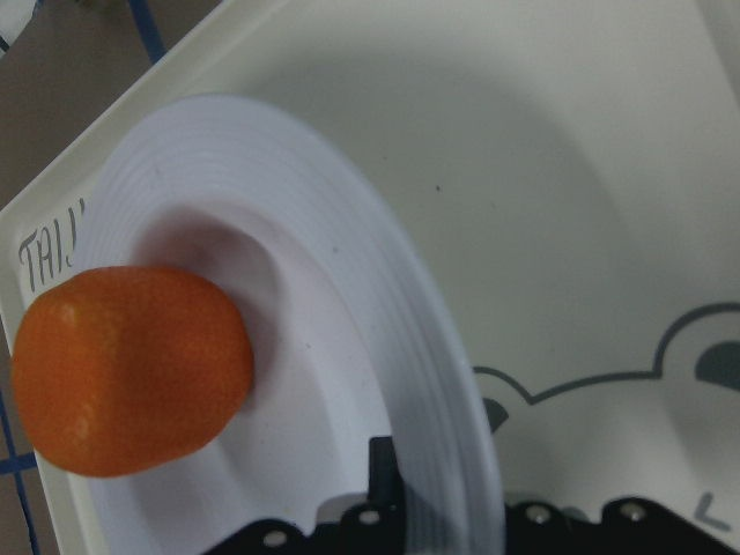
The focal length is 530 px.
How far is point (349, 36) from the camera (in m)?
0.182
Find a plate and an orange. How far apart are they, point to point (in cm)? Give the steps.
Plate: pixel (222, 190), depth: about 14.9 cm
Orange: pixel (132, 357), depth: about 15.7 cm
Difference across the image: about 5.6 cm
Depth difference = 15.7 - 14.9 = 0.8 cm
Straight-line distance = sqrt(difference across the image^2 + depth difference^2) = sqrt(5.6^2 + 0.8^2) = 5.7 cm
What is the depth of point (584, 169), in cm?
14.5
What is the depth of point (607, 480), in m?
0.149
